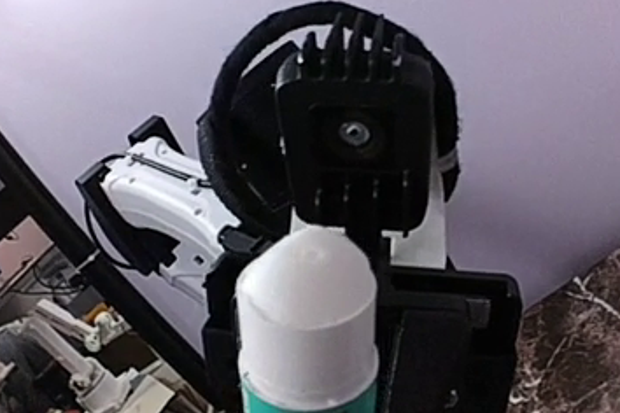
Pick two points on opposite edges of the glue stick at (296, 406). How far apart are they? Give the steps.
True span ~ 2.2 cm
Edge pixels: (246, 408), (374, 405)
Span in pixels = sqrt((374 - 246)**2 + (408 - 405)**2) = 128 px
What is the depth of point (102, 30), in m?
0.634
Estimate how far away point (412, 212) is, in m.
0.155
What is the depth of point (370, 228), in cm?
16.2
